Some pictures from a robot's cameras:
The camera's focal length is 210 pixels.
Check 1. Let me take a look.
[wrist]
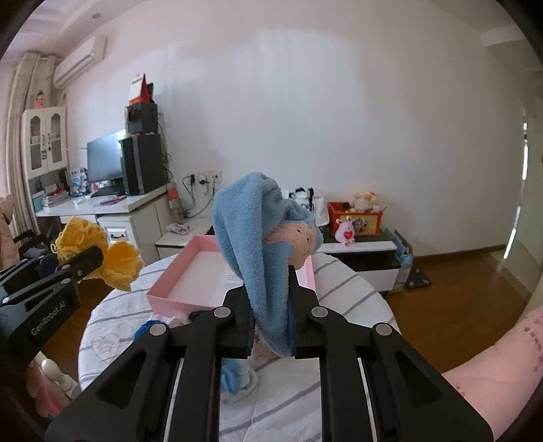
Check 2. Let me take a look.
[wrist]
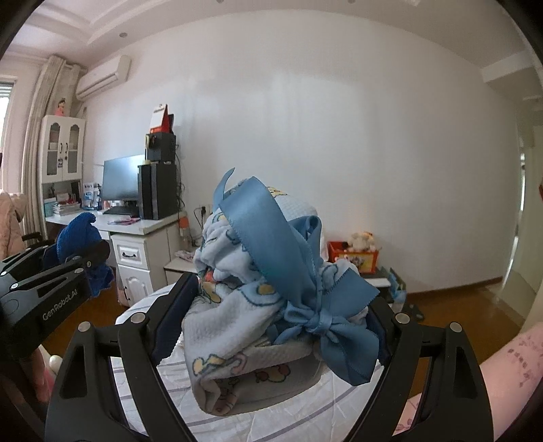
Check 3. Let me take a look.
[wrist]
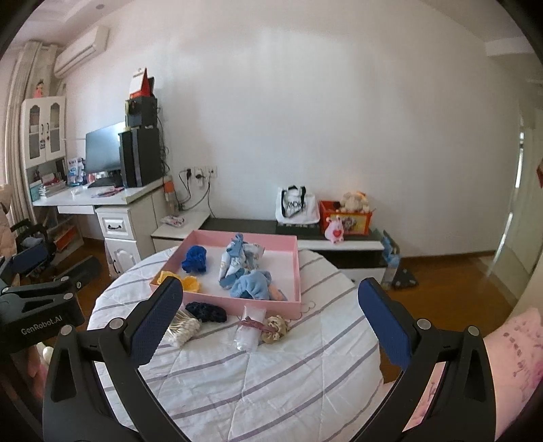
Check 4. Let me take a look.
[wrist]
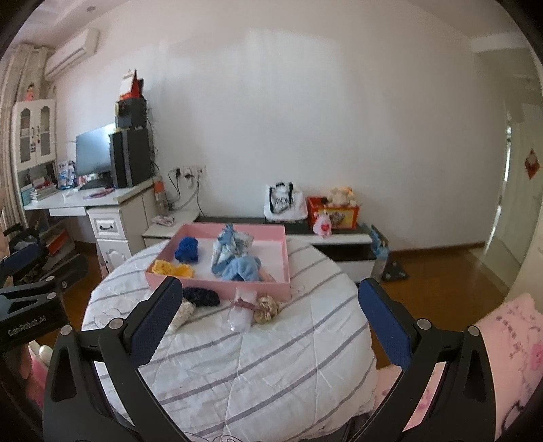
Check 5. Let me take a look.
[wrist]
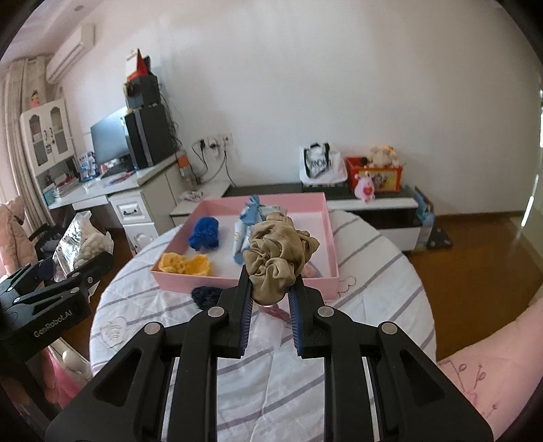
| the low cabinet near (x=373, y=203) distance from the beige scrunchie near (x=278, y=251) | 46.2 inches |
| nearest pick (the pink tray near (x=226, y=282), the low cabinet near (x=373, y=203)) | the pink tray |
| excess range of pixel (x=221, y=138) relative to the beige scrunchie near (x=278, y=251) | 49.9 inches |
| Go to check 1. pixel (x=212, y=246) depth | 21.4 inches |
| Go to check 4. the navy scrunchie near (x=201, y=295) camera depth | 13.8 inches |
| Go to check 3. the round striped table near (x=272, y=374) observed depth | 9.9 inches |
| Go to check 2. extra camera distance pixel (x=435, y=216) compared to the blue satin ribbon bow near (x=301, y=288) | 54.7 inches |
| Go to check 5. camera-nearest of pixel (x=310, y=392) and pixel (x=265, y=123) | pixel (x=310, y=392) |
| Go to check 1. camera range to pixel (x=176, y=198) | 57.1 inches |
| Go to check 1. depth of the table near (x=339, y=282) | 16.4 inches |
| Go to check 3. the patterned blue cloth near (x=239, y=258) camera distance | 17.3 inches |
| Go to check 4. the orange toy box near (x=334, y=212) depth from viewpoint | 55.0 inches |
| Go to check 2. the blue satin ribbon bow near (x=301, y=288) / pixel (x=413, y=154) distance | 73.5 inches |
